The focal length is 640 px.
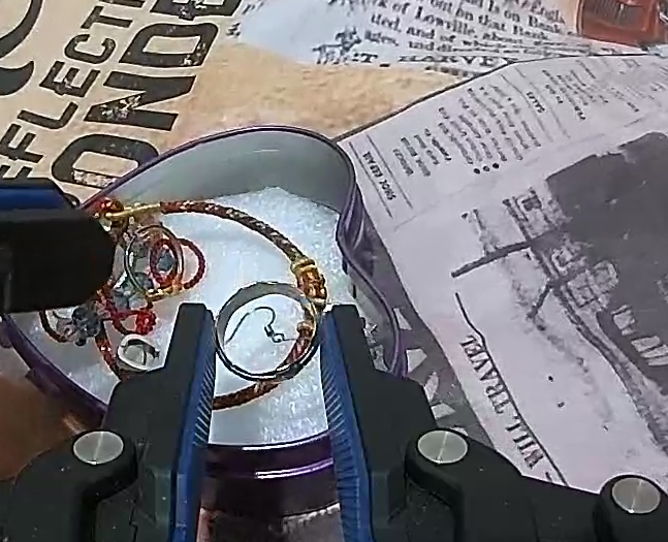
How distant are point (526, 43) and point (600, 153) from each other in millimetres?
82

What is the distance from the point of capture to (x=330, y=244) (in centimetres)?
16.4

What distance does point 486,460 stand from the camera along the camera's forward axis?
83 mm

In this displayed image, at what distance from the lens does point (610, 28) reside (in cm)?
28.2

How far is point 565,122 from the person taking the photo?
21.2 centimetres

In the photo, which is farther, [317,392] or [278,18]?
[278,18]

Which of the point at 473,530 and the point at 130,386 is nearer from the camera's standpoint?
the point at 473,530

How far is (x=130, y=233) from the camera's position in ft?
0.52

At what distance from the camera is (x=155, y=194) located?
170 mm

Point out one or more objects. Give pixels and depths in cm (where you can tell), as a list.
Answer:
- silver ring (265, 338)
- purple heart-shaped tin (279, 155): 17.8 cm
- red-gold braided bracelet (256, 221)
- newspaper-print blanket (640, 212): 18.9 cm

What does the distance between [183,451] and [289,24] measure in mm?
205

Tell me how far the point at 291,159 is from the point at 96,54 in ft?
0.42

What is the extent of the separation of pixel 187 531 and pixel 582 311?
0.13 meters

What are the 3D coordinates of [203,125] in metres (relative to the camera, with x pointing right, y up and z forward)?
(-0.046, 0.052, 0.221)

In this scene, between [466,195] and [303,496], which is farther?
[466,195]

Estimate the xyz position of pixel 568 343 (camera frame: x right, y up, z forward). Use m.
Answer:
(0.064, -0.021, 0.165)

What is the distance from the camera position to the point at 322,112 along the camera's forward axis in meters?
0.22

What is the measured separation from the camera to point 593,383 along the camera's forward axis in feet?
0.51
